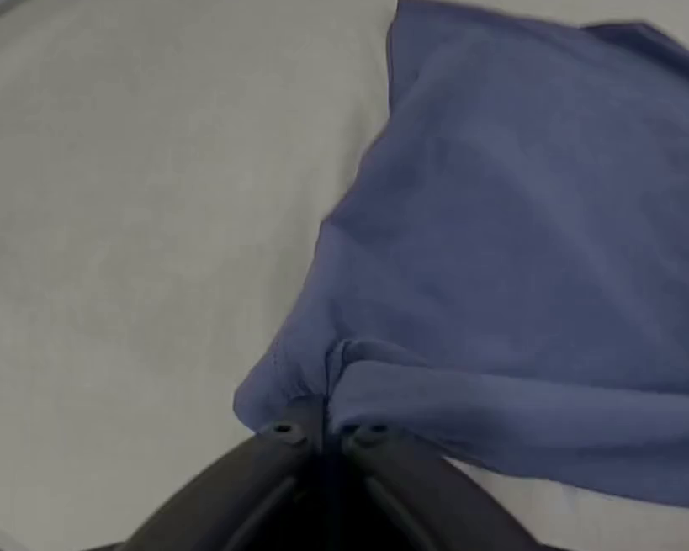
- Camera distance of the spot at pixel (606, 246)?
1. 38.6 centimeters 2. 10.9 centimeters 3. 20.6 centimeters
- 3
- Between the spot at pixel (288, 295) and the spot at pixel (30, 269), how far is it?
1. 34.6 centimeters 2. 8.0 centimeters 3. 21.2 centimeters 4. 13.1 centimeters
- 4
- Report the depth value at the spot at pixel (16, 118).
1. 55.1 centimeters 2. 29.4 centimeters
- 2
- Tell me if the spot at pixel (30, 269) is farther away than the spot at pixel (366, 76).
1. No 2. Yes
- 1
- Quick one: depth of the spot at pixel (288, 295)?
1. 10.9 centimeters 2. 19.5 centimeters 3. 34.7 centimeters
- 2
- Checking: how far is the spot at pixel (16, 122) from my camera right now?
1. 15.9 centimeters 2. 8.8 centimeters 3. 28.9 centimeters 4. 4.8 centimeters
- 3
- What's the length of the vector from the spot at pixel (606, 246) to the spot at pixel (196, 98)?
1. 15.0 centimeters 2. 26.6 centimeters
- 2
